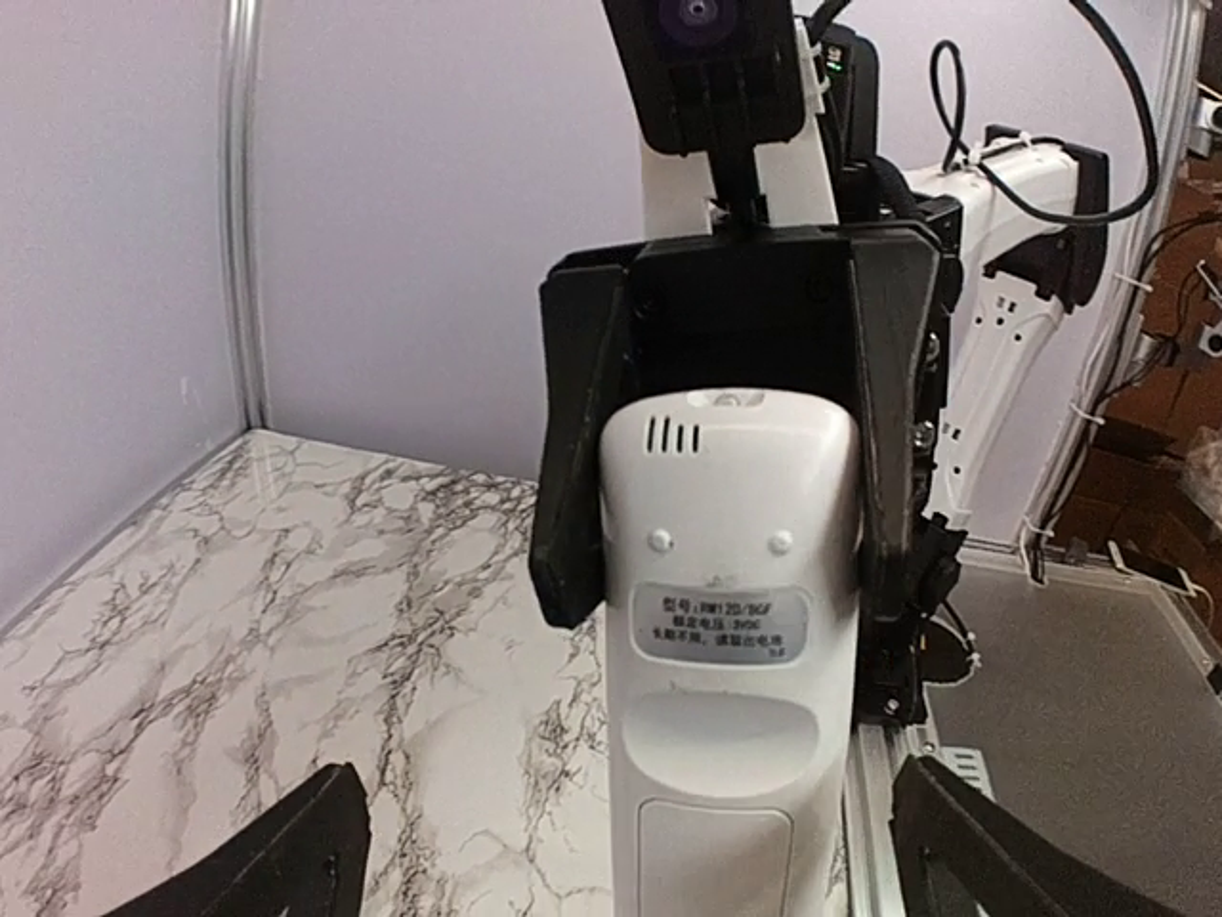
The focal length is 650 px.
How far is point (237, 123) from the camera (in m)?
0.595
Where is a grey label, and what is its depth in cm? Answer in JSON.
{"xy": [690, 625], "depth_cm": 9.9}
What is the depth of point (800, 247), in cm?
13.3
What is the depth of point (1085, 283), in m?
0.363
